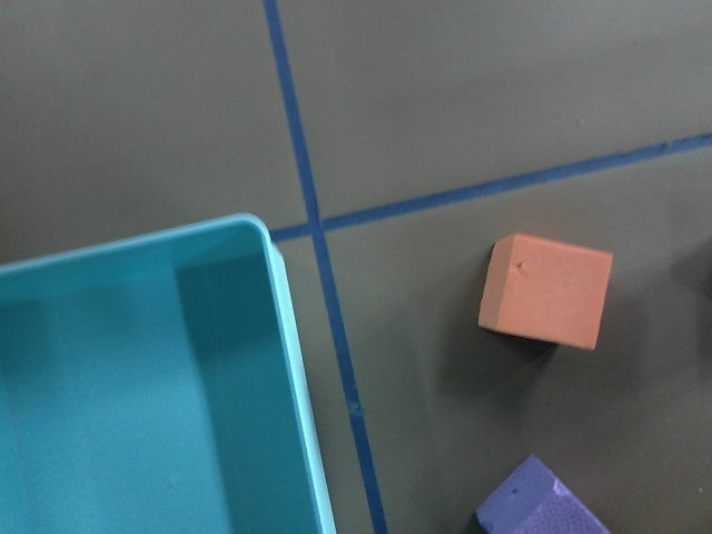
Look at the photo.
Estimate how far from the lens pixel (630,320) is. Tell me briefly.

The distance between the lens and pixel (630,320) is 15.1 in.

How far is pixel (600,190) from where the picture was taken? Tell me briefly.

In camera coordinates, pixel (600,190) has a depth of 15.2 in.

Depth of pixel (416,350) from the viewer? Tell me briefly.

By my estimate, pixel (416,350) is 15.1 in from the camera.

Work out how far pixel (247,136) is from the camera's viewpoint. Tell me briefly.

Pixel (247,136) appears at a camera distance of 15.4 in.

Pixel (32,31) — depth? Tell me briefly.

The distance from the camera to pixel (32,31) is 15.6 in.

